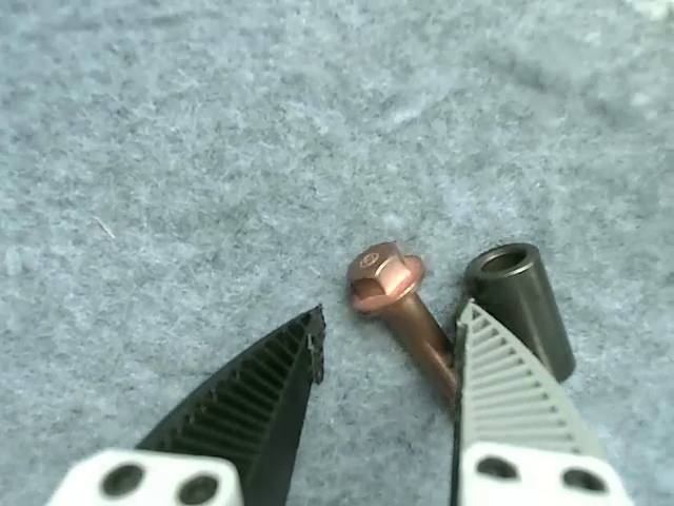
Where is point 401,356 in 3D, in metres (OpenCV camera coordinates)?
(0.018, 0.029, 0.132)

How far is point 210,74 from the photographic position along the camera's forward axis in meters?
0.111

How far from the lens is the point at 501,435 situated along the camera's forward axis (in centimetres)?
8.3

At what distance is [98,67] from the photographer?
0.359ft

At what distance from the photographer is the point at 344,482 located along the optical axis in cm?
14.1

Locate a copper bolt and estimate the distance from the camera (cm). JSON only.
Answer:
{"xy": [388, 277], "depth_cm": 11.4}

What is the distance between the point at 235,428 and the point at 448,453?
0.254ft

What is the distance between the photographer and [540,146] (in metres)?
0.120

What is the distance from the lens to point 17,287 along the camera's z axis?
0.395ft

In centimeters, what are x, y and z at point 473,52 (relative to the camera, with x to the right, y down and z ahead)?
(3.3, -4.8, 11.4)

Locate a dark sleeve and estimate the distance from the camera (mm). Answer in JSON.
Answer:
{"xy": [521, 307], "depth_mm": 114}

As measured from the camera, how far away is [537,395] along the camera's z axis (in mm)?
91

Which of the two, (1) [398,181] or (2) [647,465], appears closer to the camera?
(1) [398,181]

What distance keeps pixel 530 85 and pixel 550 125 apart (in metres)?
0.011

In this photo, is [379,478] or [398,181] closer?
[398,181]

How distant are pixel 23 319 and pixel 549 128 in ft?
0.467

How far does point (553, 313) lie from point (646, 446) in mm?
67

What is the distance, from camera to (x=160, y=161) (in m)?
0.115
